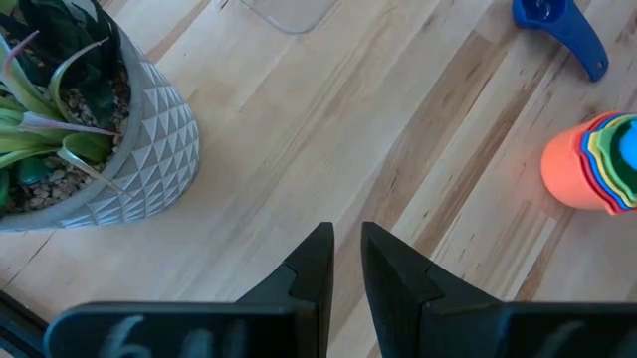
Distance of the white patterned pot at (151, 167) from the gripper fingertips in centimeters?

14.4 cm

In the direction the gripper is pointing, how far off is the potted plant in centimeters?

6.4 cm

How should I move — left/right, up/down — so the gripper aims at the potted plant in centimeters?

Left: 12.2 cm / up: 2.2 cm

